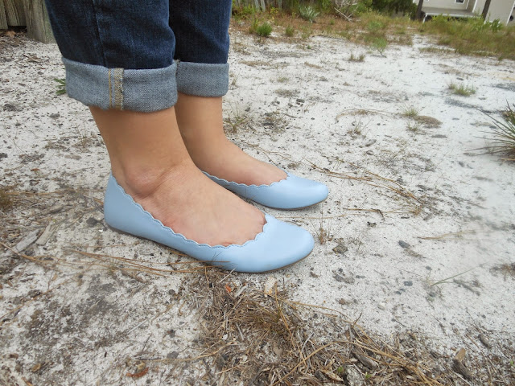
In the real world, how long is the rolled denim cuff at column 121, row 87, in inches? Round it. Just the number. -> 4
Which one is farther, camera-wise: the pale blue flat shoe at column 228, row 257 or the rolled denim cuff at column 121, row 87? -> pale blue flat shoe
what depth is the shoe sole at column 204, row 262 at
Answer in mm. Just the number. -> 563
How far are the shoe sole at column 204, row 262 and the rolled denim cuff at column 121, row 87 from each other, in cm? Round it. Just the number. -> 23
